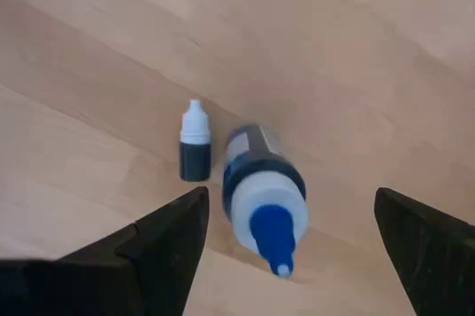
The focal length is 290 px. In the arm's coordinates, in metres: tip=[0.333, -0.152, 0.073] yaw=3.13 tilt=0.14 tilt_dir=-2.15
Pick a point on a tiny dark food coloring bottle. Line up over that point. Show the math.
Tiny dark food coloring bottle: pixel (194, 135)
Where the gripper would land: (296, 205)
Error right in the picture ≈ -0.049 m
Error up in the picture ≈ 0.016 m
Picture right, in the arm's axes = (cos(yaw), sin(yaw)) = (cos(3.13), sin(3.13)) = (-1.000, 0.012)
Picture up, in the arm's axes = (-sin(yaw), cos(yaw)) = (-0.012, -1.000)
Move = error right × picture right + error up × picture up = -0.049 × (-1.000, 0.012) + 0.016 × (-0.012, -1.000) = (0.049, -0.017) m
Target = tip + move = (0.333, -0.152) + (0.049, -0.017) = (0.382, -0.169) m
Distance to move = √(0.049² + (-0.017)²) = 0.052 m
Lined up before the move (within 0.02 m)? 0.052 ≥ 0.02, so no
